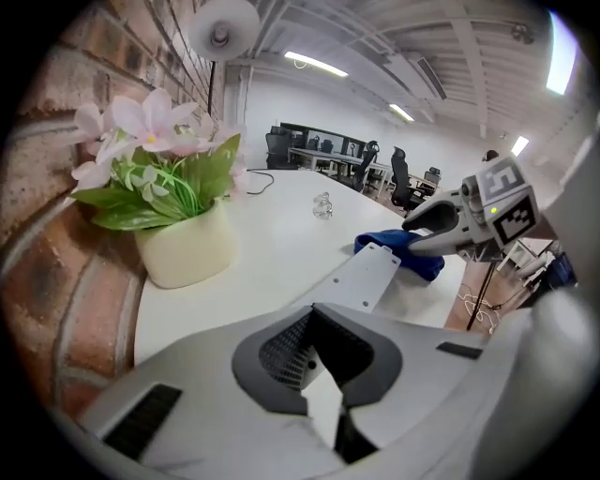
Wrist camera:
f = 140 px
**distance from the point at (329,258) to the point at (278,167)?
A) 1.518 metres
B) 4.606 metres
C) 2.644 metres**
C)

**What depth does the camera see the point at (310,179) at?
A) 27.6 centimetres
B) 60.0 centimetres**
B)

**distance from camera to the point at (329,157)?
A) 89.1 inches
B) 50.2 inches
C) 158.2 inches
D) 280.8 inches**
A)

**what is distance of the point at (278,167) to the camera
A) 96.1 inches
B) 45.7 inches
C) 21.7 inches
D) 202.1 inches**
A)

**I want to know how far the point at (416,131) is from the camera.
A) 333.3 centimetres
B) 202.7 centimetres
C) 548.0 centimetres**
A)

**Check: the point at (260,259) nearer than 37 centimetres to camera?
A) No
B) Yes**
B)

